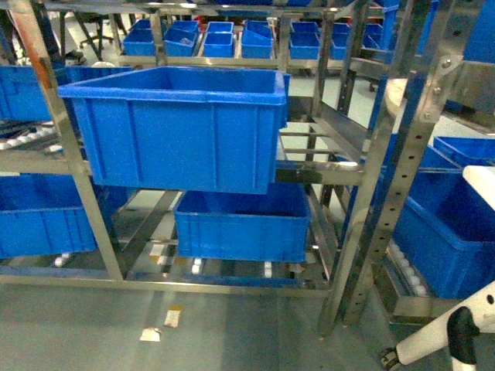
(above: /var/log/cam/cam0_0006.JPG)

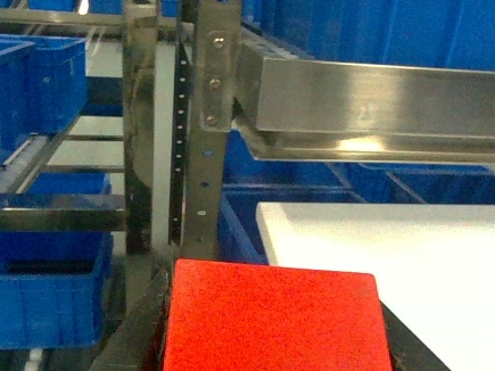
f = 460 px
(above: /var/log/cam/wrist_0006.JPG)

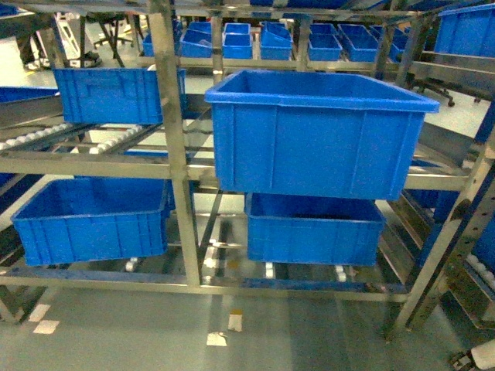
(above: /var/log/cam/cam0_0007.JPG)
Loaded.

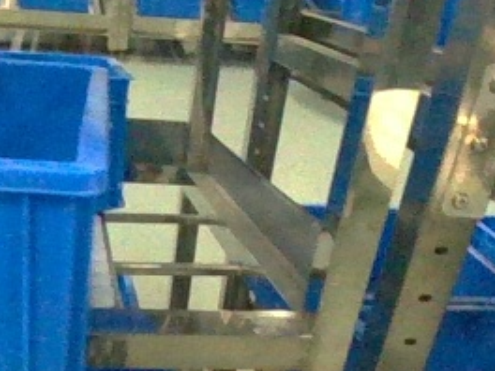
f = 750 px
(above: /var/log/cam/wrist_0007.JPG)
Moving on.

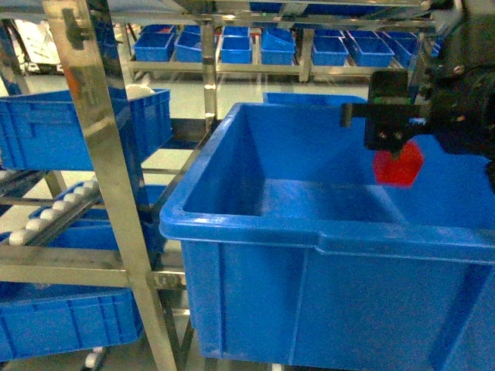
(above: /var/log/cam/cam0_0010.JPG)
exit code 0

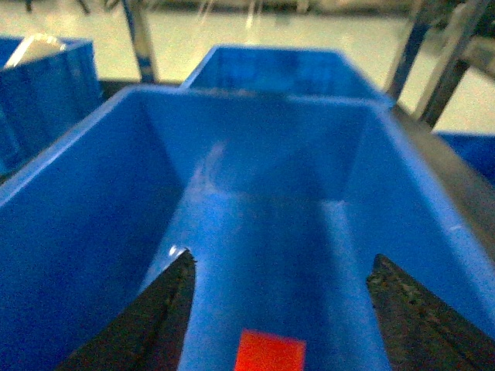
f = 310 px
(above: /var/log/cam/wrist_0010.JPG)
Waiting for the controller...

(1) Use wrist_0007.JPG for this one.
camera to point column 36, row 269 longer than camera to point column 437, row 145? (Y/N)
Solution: N.
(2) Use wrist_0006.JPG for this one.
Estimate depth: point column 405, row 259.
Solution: The depth is 20 in.
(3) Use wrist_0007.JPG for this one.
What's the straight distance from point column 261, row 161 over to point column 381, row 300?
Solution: Approximately 23 in.
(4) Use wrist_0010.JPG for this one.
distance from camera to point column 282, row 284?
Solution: Point column 282, row 284 sits about 15 in away.
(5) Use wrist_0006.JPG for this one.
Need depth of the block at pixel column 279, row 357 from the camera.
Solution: The block at pixel column 279, row 357 sits about 3 in away.
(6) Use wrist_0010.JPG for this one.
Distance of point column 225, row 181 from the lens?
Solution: Depth: 20 in.
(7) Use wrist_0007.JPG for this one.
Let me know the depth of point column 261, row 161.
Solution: Its depth is about 50 in.
